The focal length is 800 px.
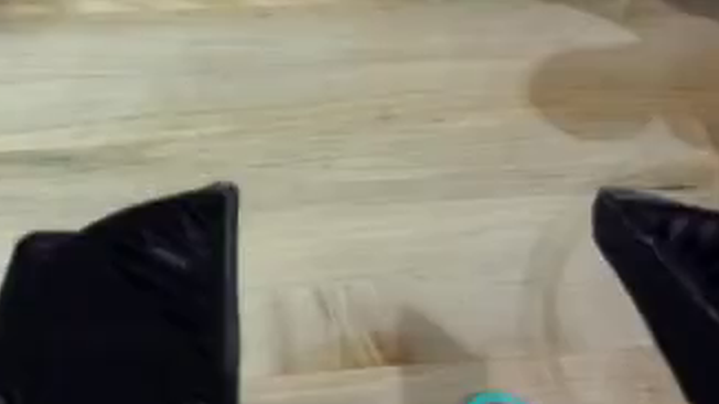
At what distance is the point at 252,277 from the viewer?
0.452m

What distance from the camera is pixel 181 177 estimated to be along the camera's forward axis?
1.519ft

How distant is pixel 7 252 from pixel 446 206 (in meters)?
0.255

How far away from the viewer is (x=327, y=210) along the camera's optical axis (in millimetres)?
474

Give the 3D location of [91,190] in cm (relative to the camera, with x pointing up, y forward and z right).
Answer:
(0.6, 45.1, -15.5)

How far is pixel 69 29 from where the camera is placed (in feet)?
1.577

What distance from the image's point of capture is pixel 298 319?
1.480ft

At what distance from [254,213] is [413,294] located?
0.331 ft

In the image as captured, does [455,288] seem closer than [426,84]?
Yes

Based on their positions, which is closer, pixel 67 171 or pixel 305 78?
pixel 67 171

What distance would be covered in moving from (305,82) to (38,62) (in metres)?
0.167

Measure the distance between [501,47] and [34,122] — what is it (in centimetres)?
29.9

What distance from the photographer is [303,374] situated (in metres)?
0.442

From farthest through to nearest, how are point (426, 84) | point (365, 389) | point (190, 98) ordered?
point (426, 84)
point (190, 98)
point (365, 389)

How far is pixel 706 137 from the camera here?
0.537 m

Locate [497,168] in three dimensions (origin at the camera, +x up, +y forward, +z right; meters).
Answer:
(0.021, 0.503, 0.082)

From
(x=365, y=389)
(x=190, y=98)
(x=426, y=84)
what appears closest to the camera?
(x=365, y=389)

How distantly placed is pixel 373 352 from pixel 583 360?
116 millimetres

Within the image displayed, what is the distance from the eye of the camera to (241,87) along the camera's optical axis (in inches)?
19.29

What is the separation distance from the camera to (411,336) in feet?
1.510

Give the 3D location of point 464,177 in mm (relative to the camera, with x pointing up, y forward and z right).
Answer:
(15, 497, 61)

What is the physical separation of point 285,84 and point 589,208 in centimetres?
19.6
